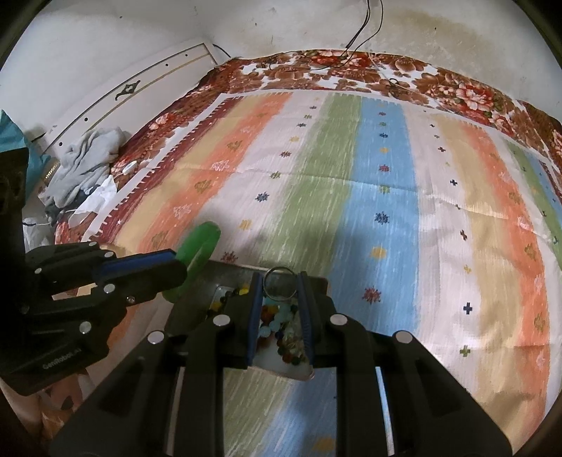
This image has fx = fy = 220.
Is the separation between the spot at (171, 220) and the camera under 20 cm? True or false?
false

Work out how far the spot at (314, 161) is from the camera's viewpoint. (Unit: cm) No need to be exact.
39 cm

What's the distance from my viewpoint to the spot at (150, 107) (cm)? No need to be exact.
74 cm

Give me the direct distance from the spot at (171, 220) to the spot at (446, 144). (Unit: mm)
608 mm

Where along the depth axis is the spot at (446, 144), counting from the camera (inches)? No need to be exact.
14 in

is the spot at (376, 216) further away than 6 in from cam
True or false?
true

